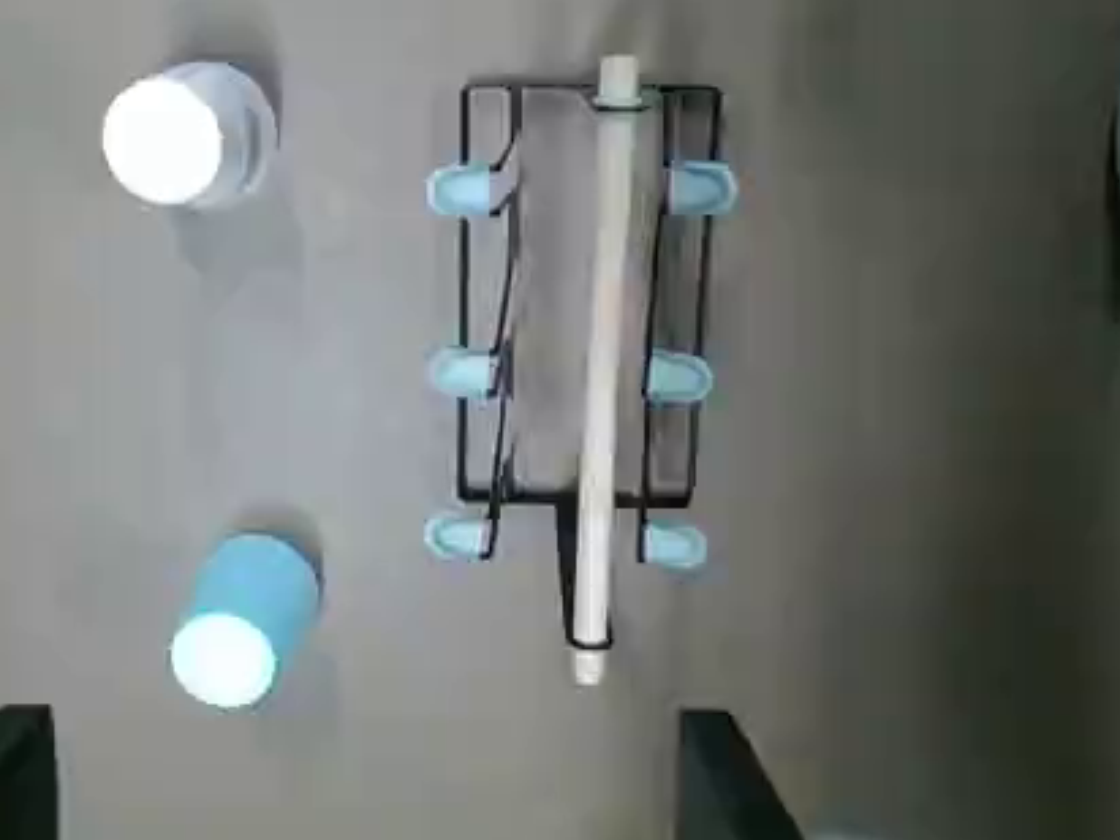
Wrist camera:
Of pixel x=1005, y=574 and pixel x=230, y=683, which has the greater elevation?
Pixel x=230, y=683.
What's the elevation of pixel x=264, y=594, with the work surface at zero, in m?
0.060m.
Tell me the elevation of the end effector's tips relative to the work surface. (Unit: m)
0.435m.
